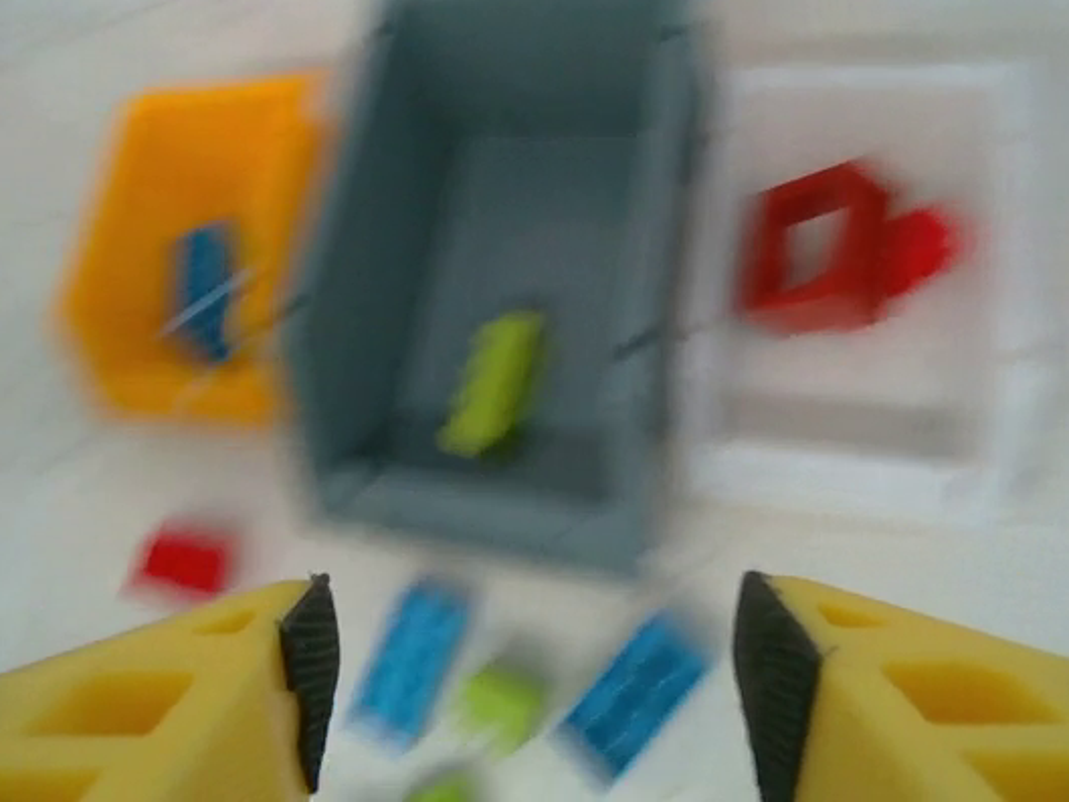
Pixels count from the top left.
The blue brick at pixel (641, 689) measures 29 millimetres across.
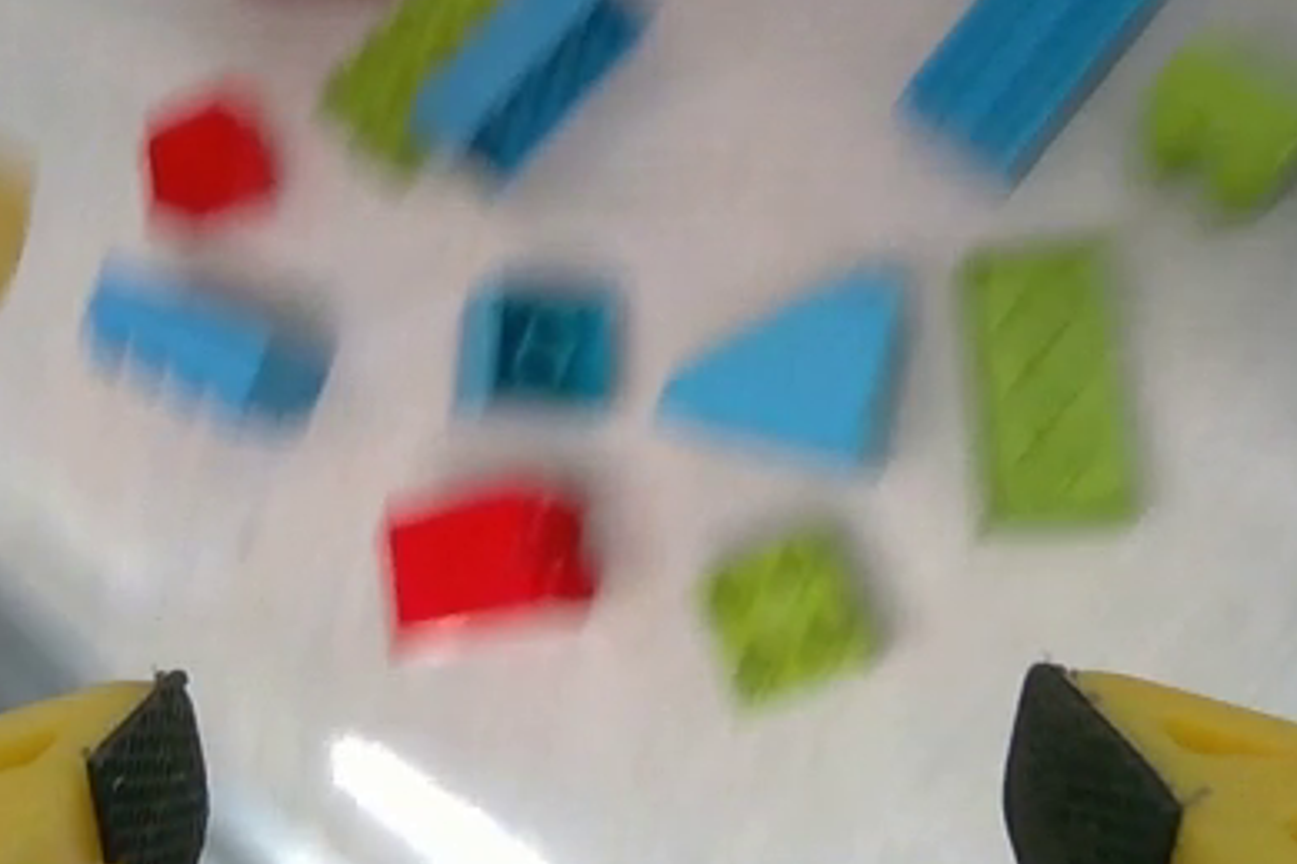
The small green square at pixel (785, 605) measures 33 millimetres across.
